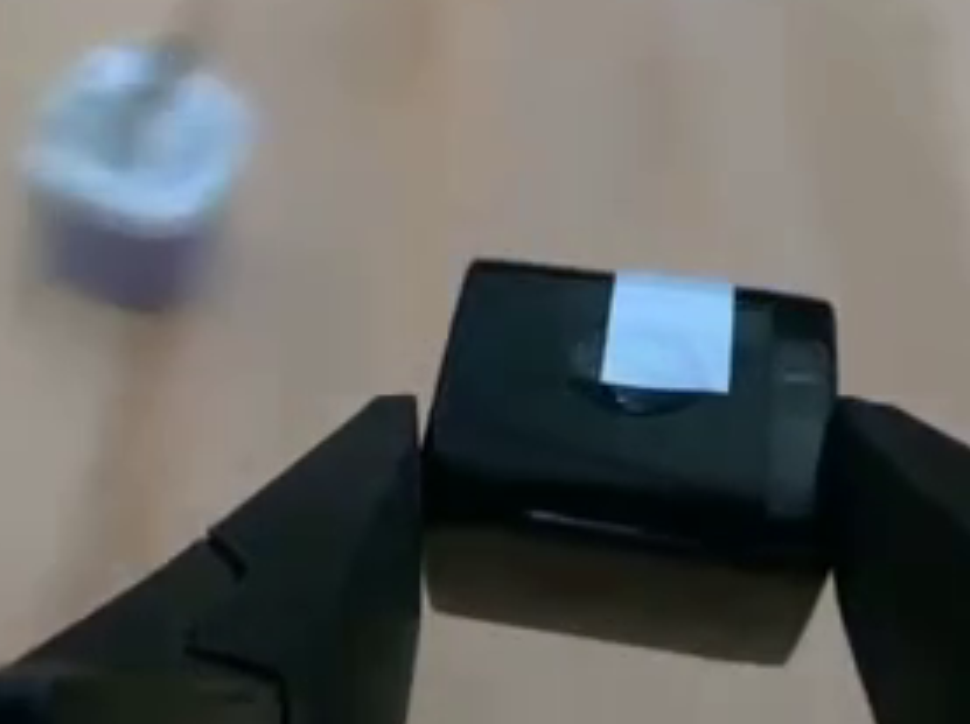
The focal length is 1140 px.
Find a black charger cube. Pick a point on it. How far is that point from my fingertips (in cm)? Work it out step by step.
Where the fingertips would meet: at (617, 445), depth: about 10.9 cm
Black charger cube: at (639, 386), depth: about 9.9 cm
Forward = object depth - fingertip depth = 9.9 - 10.9 = -1.0 cm
Right of the fingertips: about 0.1 cm
Down from the fingertips: about -0.7 cm
Total distance = sqrt(forward^2 + right^2 + down^2) = sqrt((-1.0)^2 + 0.1^2 + (-0.7)^2) = 1.2 cm
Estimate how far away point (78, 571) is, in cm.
17.2
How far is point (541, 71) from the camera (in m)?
0.25
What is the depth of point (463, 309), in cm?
10.5
